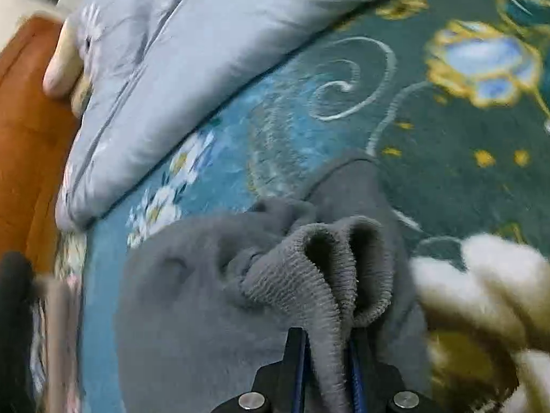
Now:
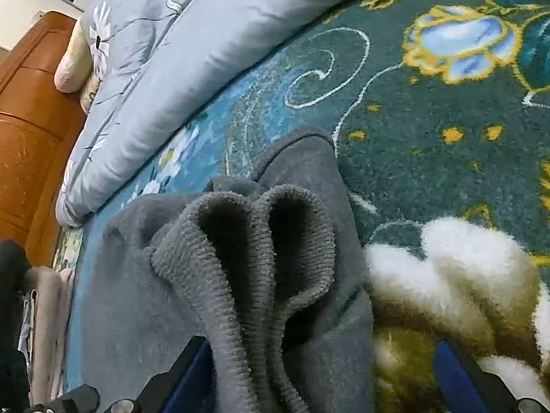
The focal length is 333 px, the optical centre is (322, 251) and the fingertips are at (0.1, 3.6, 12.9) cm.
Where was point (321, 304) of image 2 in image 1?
[384, 316]
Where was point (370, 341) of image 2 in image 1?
[425, 346]
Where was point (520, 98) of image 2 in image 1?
[541, 124]
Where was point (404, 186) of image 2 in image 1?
[443, 204]
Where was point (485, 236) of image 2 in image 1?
[518, 252]
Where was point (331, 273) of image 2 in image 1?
[391, 288]
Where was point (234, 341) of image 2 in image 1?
[337, 356]
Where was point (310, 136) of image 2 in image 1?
[357, 160]
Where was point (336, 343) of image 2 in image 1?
[399, 351]
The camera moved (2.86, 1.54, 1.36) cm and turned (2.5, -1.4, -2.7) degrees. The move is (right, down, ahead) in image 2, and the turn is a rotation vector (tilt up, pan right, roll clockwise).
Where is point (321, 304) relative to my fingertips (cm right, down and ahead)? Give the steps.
In image 1: (384, 316)
Lens distortion: small
Corrected for the turn = (384, 316) rotated by (-2.5, 1.4, 2.7) degrees = (390, 335)
Parallax in x = 390 − 321 = 69 px
Pixels from centre = 390 − 322 = 68 px
Depth = (focal length × move right − pixels from centre × move ahead) ÷ parallax = (333 × 2.86 − 68 × 1.36) ÷ 69 = (952.38 − 92.48) ÷ 69 = 859.9 ÷ 69 = 12.5 cm
Right of the camera = (x − centre x) × depth ÷ focal length = (321 − 322) × 12.5 ÷ 333 = 0.0 cm
Down from the camera = (y − centre y) × depth ÷ focal length = (304 − 251) × 12.5 ÷ 333 = 2.0 cm
From the fingertips = (right, down, depth) − fingertips = (0.0, 2.0, 12.5) − (0.1, 3.6, 12.9) = (-0.1, -1.6, -0.4) cm
Between the fingers? maybe
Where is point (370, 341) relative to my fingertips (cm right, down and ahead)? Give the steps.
In image 1: (425, 346)
Lens distortion: too large to triangulate
Depth by eye ≈ 12.1 cm
Right of the camera = (x − centre x) × depth ÷ focal length = (370 − 322) × 12.1 ÷ 333 = 1.7 cm
Down from the camera = (y − centre y) × depth ÷ focal length = (341 − 251) × 12.1 ÷ 333 = 3.3 cm
From the fingertips = (right, down, depth) − fingertips = (1.7, 3.3, 12.1) − (0.1, 3.6, 12.9) = (1.6, -0.3, -0.8) cm
Between the fingers? yes
